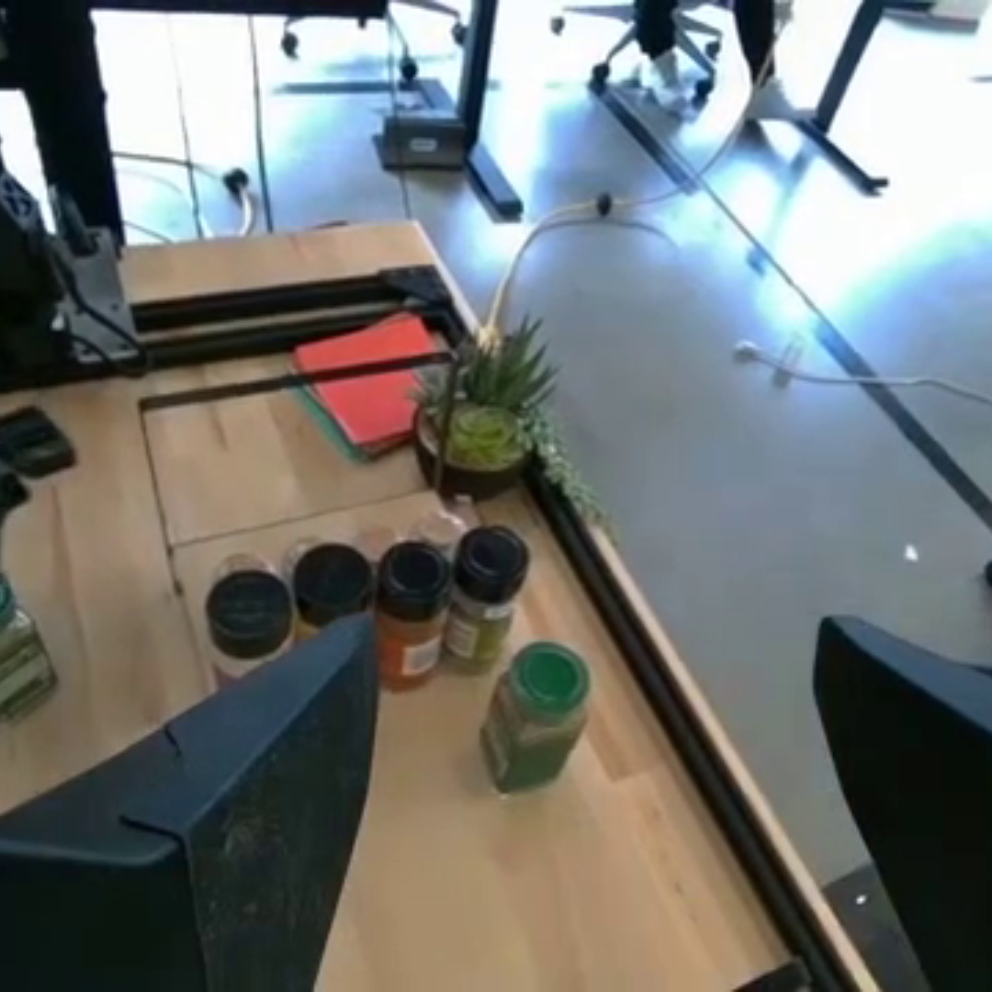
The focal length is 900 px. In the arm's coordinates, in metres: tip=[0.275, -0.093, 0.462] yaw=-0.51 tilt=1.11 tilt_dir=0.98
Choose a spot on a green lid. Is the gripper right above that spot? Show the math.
Green lid: at (546, 665)
Going straight down, the gripper lands: below the image
Offset right in the image ≈ 0.060 m
Offset up in the image ≈ 0.203 m
Image right, in the arm's axes = (cos(yaw), sin(yaw)) = (cos(-0.51), sin(-0.51)) = (0.873, -0.488)
Image up, in the arm's axes = (-sin(yaw), cos(yaw)) = (0.488, 0.873)
Move = offset right × image right + offset up × image up = 0.060 × (0.873, -0.488) + 0.203 × (0.488, 0.873) = (0.151, 0.148) m
Target = tip + move = (0.275, -0.093) + (0.151, 0.148) = (0.426, 0.055) m
Length of the move = √(0.151² + 0.148²) = 0.211 m
Lined up (within 0.02 m)? 0.211 ≥ 0.02, so no
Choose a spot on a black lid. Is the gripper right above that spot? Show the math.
Black lid: at (246, 607)
Going straight down, the gripper lands: below the image
Offset right in the image ≈ -0.102 m
Offset up in the image ≈ 0.217 m
Image right, in the arm's axes = (cos(yaw), sin(yaw)) = (cos(-0.51), sin(-0.51)) = (0.873, -0.488)
Image up, in the arm's axes = (-sin(yaw), cos(yaw)) = (0.488, 0.873)
Move = offset right × image right + offset up × image up = -0.102 × (0.873, -0.488) + 0.217 × (0.488, 0.873) = (0.017, 0.239) m
Target = tip + move = (0.275, -0.093) + (0.017, 0.239) = (0.292, 0.146) m
Length of the move = √(0.017² + 0.239²) = 0.240 m
Lined up (within 0.02 m)? 0.240 ≥ 0.02, so no
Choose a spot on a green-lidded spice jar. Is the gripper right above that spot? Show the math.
Green-lidded spice jar: at (535, 726)
Going straight down, the gripper lands: below the image
Offset right in the image ≈ 0.059 m
Offset up in the image ≈ 0.177 m
Image right, in the arm's axes = (cos(yaw), sin(yaw)) = (cos(-0.51), sin(-0.51)) = (0.873, -0.488)
Image up, in the arm's axes = (-sin(yaw), cos(yaw)) = (0.488, 0.873)
Move = offset right × image right + offset up × image up = 0.059 × (0.873, -0.488) + 0.177 × (0.488, 0.873) = (0.138, 0.126) m
Target = tip + move = (0.275, -0.093) + (0.138, 0.126) = (0.413, 0.033) m
Length of the move = √(0.138² + 0.126²) = 0.187 m
Lined up (within 0.02 m)? 0.187 ≥ 0.02, so no
